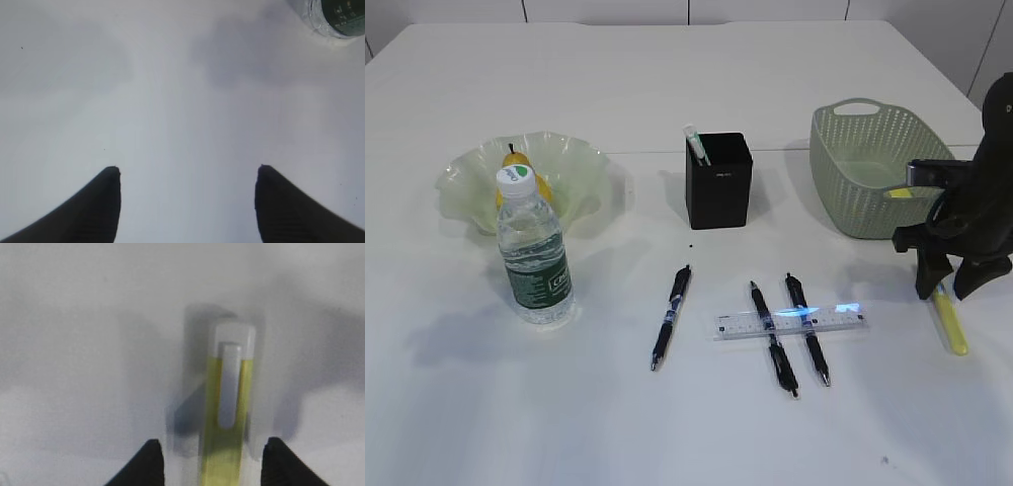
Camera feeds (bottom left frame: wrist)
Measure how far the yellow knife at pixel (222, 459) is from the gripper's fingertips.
0.3 inches

